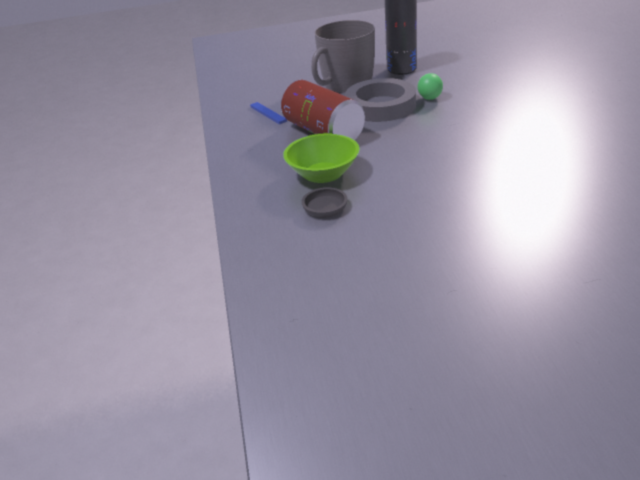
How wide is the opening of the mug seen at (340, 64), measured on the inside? 4 inches
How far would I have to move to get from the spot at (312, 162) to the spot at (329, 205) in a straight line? 4 inches
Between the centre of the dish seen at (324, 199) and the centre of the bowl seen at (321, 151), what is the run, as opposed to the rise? 3 inches
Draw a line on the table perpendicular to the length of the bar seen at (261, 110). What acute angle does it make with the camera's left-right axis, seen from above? 31 deg
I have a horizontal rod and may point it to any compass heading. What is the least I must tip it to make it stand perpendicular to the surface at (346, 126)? 0 deg
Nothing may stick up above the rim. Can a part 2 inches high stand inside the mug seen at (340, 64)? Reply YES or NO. YES
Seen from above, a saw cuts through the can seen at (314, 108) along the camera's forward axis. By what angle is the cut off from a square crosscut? 52 deg
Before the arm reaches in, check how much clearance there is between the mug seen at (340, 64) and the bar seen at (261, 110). 3 inches
